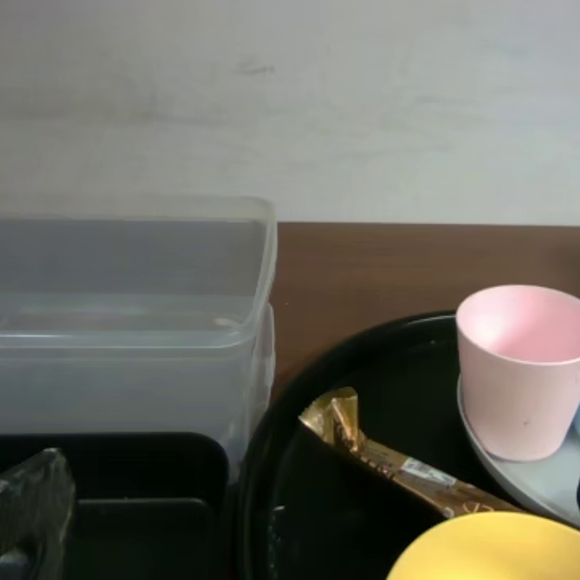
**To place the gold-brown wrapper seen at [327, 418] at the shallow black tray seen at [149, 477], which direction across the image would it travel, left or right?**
left

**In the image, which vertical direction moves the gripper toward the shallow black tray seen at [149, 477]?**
down

